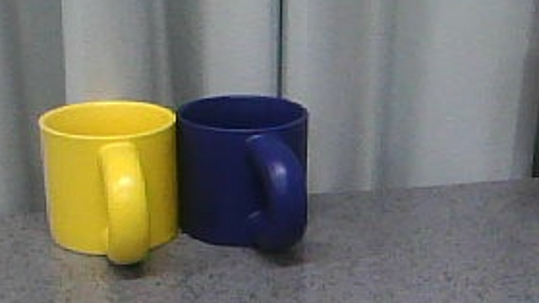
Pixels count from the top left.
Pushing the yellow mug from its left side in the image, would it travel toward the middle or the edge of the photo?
the middle
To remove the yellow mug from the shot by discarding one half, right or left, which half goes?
left
